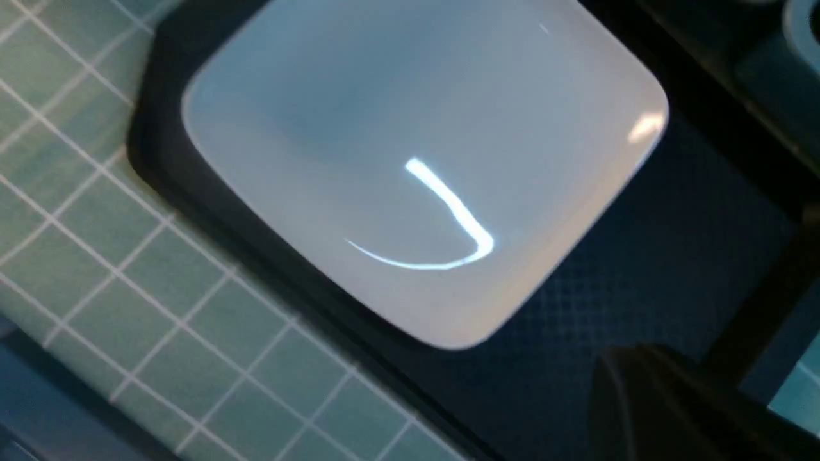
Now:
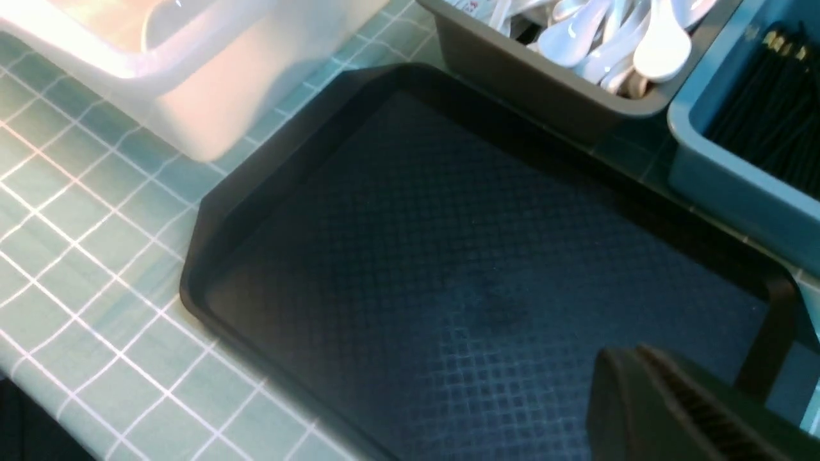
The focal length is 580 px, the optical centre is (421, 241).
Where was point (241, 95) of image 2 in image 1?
out of view
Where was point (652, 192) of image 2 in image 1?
[711, 73]
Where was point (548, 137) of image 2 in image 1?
out of view
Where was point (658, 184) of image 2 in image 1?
[717, 61]
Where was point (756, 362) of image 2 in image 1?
[772, 285]
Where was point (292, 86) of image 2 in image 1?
out of view
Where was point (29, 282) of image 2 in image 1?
out of view
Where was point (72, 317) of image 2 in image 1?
out of view
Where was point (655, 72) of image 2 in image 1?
out of view
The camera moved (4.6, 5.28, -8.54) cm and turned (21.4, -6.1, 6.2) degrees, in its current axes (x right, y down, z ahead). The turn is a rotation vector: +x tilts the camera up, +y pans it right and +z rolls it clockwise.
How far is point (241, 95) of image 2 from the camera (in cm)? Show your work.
In image 1: out of view, so can't triangulate
Estimated depth ≈ 46.3 cm
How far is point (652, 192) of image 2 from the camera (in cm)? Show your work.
In image 1: (711, 73)
Lens distortion: small
Corrected for the turn = (711, 73) rotated by (-21.4, 6.1, -6.2) degrees = (768, 257)
Parallax in x = 768 − 652 = 116 px
Pixels from centre = 768 − 421 = 347 px
Depth = (focal length × move right − pixels from centre × move ahead) / parallax = (580 × 4.6 − 347 × (-8.54)) / 116 = (2668 − (-2963.38)) / 116 = 5631.38 / 116 = 48.5 cm
